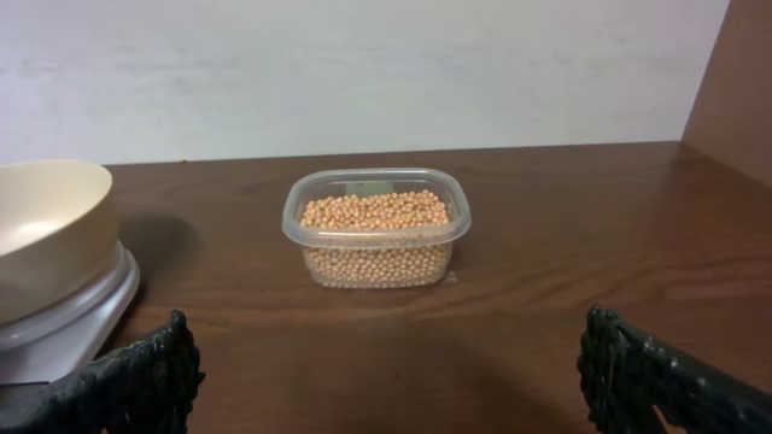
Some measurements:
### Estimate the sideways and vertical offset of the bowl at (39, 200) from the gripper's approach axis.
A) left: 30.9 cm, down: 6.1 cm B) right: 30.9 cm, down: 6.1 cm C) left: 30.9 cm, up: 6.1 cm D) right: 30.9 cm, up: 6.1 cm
A)

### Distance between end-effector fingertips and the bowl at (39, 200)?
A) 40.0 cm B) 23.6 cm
A)

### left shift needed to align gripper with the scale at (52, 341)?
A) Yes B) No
A)

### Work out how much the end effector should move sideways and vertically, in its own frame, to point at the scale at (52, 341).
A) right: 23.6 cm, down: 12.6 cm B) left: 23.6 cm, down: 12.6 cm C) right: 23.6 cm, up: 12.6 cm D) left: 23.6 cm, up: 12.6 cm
B)

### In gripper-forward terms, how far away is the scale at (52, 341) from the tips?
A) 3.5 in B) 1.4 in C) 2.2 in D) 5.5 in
D)

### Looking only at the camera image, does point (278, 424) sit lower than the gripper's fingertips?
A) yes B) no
A)

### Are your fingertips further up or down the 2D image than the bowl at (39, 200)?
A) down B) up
A)

